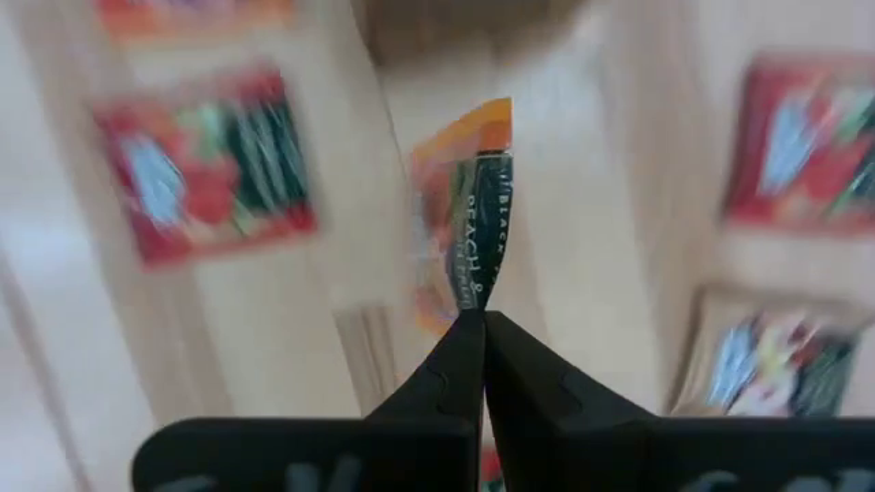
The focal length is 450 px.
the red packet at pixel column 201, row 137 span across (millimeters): 76
